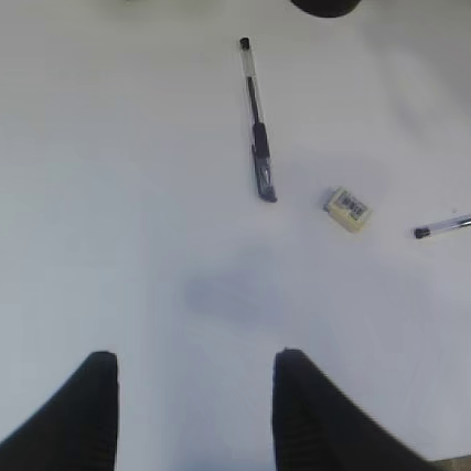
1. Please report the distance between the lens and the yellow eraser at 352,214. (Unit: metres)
0.422
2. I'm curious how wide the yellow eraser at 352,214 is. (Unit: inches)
1.3
